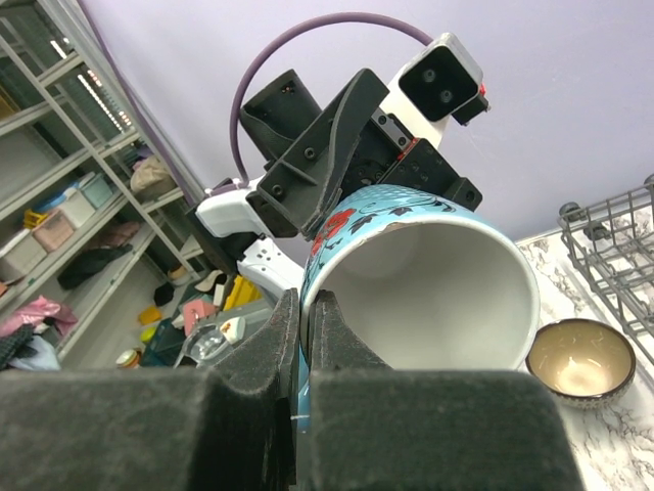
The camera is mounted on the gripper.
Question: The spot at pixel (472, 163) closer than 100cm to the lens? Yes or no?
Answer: yes

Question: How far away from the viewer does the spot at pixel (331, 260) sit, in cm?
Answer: Close to 12.9cm.

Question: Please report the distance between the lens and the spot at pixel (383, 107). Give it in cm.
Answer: Maybe 27.4cm.

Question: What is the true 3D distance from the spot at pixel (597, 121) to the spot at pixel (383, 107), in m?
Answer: About 0.553m.

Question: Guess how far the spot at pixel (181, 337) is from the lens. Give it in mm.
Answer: 2226mm or so.

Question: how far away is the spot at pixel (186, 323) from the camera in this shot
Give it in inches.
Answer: Roughly 79.7in.

